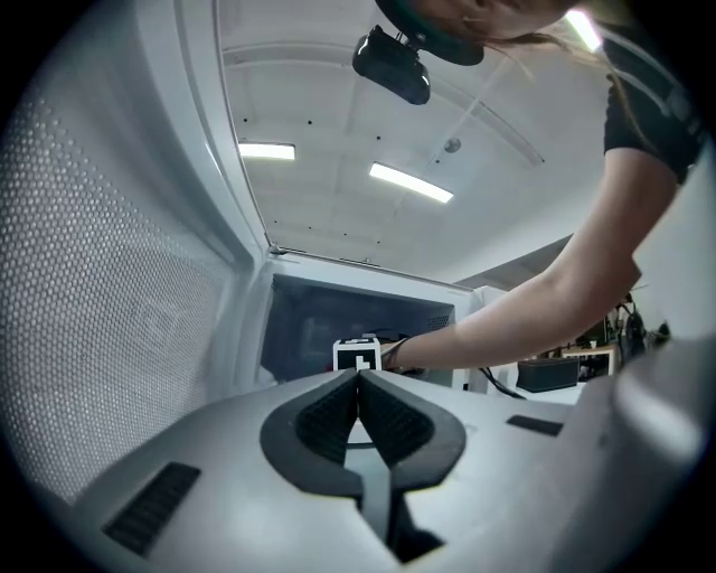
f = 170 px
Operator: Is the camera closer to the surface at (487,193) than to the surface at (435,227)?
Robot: Yes
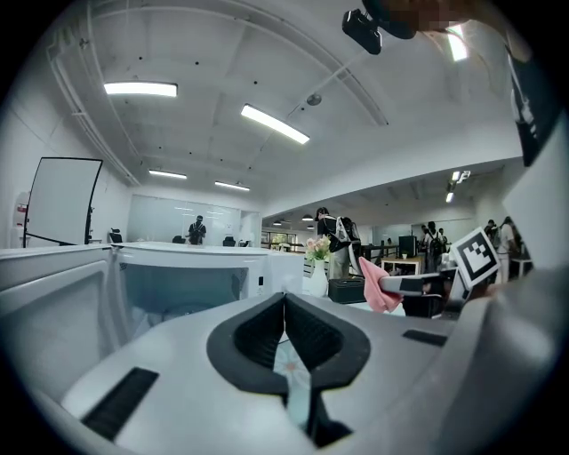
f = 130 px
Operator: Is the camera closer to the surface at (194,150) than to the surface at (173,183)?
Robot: Yes
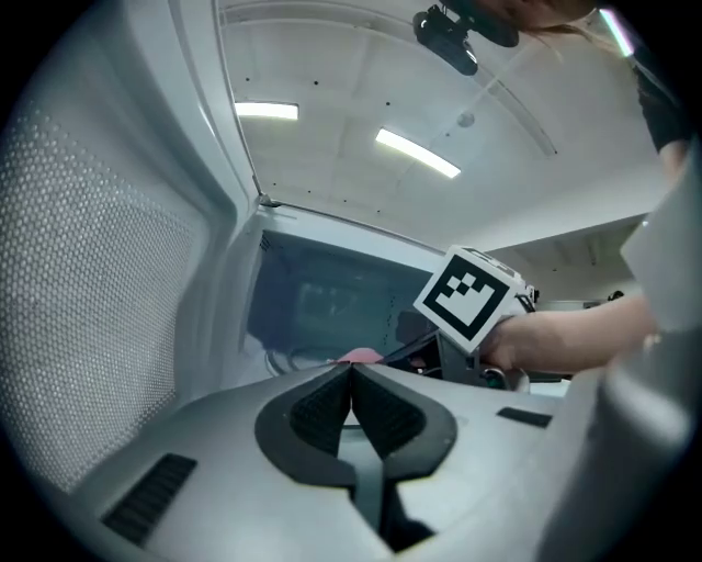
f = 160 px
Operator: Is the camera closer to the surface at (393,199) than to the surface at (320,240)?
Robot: No
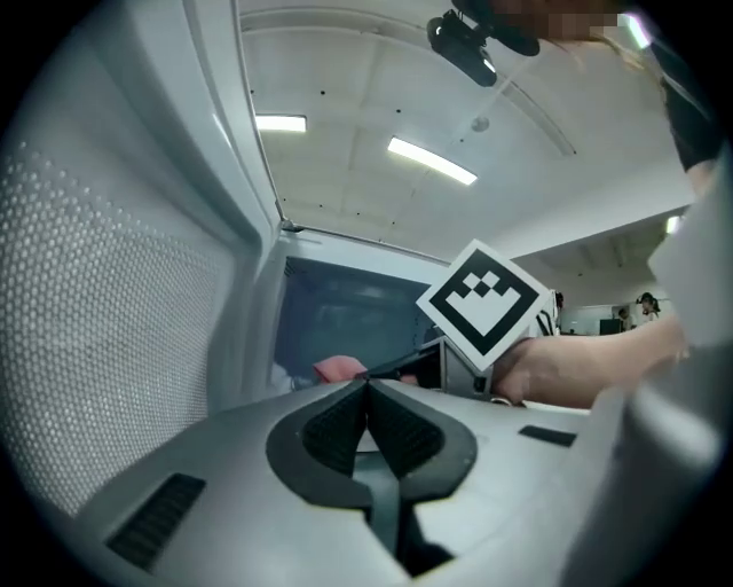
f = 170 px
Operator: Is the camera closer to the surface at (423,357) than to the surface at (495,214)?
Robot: Yes
